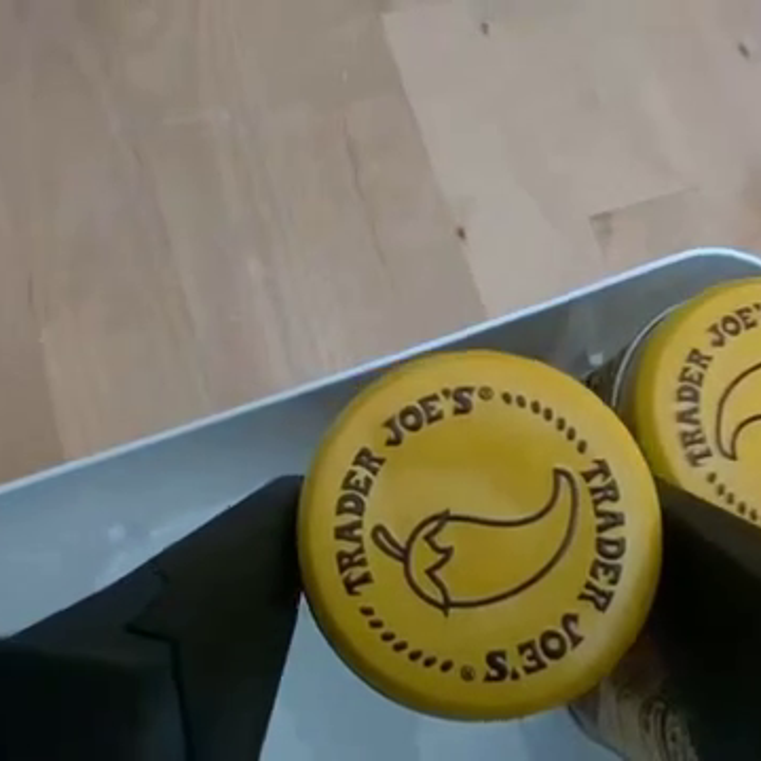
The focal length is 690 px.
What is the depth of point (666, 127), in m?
0.25
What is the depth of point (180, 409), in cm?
21.2
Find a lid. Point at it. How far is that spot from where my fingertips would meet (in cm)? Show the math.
Where the fingertips would meet: at (470, 503), depth ≈ 10.9 cm
Lid: at (337, 633), depth ≈ 8.4 cm
Ahead = object depth - fingertip depth = 8.4 - 10.9 = -2.5 cm
Right of the fingertips ≈ -1.9 cm
Down from the fingertips ≈ 1.2 cm
Straight-line distance = sqrt(ahead^2 + right^2 + down^2) = sqrt((-2.5)^2 + (-1.9)^2 + 1.2^2) = 3.4 cm
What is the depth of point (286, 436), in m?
0.16
